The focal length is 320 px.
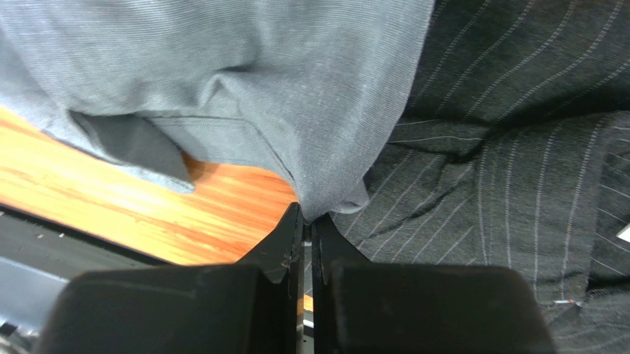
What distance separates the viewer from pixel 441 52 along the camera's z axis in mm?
124

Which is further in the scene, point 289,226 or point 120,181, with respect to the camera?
point 120,181

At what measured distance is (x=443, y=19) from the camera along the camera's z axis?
11.5 cm

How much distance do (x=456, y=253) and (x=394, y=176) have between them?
0.206 feet

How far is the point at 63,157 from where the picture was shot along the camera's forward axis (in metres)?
0.247

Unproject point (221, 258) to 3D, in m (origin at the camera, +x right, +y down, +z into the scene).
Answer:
(-0.083, 0.076, 0.292)

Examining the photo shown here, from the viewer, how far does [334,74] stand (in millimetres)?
120

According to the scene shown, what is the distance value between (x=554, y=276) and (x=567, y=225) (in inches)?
1.62

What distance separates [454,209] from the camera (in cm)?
16.3

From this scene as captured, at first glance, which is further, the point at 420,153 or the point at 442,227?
the point at 442,227

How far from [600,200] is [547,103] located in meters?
0.055

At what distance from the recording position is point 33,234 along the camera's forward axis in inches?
13.91

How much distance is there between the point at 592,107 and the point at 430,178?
6.6 centimetres

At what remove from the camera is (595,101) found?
113mm

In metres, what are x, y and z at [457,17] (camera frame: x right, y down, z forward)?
(0.052, -0.057, 0.112)

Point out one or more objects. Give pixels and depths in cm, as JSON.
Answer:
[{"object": "pinstriped fabric", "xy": [518, 147], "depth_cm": 12.5}]

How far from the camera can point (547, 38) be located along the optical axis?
106 millimetres

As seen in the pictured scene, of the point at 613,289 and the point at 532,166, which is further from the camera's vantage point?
the point at 613,289
